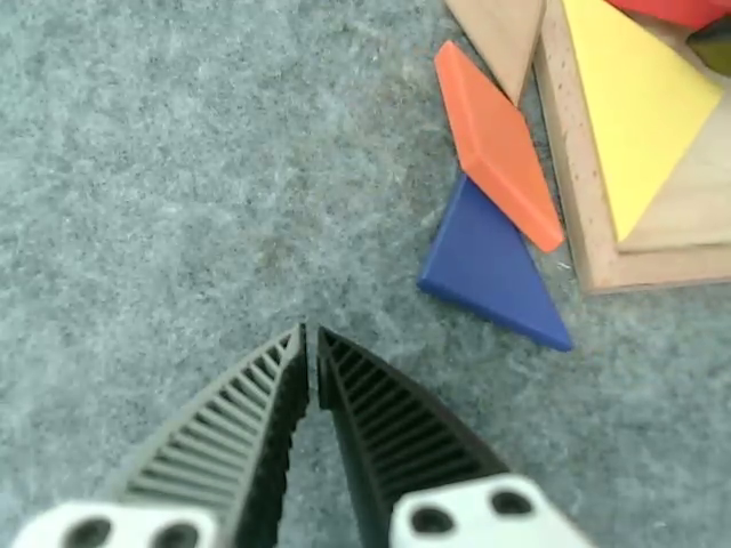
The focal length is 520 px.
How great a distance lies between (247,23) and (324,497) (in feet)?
0.452

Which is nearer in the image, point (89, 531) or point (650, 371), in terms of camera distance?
point (89, 531)

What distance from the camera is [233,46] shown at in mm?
156

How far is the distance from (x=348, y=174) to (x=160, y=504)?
0.334 feet

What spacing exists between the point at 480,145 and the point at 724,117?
87mm

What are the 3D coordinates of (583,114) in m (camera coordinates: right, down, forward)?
(0.068, -0.046, 0.155)

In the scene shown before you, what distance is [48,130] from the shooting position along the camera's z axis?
147 millimetres

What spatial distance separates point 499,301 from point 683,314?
0.060 m

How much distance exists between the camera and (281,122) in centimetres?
15.3

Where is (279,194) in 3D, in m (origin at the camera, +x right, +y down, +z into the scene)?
(-0.021, -0.021, 0.149)

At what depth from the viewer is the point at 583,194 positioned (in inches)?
5.93

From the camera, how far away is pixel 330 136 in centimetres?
15.4

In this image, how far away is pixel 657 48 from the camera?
16.4cm

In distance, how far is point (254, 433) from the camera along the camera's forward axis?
0.091m

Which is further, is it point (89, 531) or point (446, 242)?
point (446, 242)

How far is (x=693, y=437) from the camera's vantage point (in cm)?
14.7

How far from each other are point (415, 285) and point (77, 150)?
10.3cm

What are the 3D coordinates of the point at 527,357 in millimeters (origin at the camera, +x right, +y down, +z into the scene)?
(49, 25, 147)

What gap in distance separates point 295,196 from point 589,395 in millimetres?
101

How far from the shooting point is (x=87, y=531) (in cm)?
7.0
